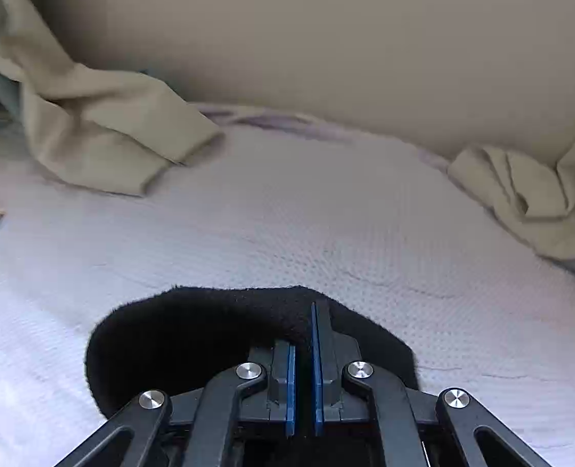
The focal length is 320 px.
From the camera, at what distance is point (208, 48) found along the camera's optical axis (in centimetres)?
42.2

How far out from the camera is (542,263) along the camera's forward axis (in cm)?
30.5

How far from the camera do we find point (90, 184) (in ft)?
1.192

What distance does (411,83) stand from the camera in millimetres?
394

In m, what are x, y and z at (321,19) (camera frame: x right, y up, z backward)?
(0.044, 0.293, -0.357)

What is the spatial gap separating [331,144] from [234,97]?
0.180m

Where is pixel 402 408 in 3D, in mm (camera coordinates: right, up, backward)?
(26, -40, -61)

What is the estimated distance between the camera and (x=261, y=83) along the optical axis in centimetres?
45.3

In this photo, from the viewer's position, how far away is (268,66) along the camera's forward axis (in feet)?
1.404

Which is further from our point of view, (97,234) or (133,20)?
(133,20)

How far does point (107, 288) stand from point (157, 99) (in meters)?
0.278

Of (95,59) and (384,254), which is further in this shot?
(95,59)

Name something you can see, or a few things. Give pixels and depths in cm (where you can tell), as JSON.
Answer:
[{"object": "bedspread", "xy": [303, 214], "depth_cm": 35.4}, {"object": "black hood", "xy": [201, 325]}]

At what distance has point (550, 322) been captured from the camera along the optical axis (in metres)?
0.249

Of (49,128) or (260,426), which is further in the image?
(49,128)

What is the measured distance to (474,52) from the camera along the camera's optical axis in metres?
0.325

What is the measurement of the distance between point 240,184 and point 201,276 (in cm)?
13.5

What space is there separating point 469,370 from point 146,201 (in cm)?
38.8
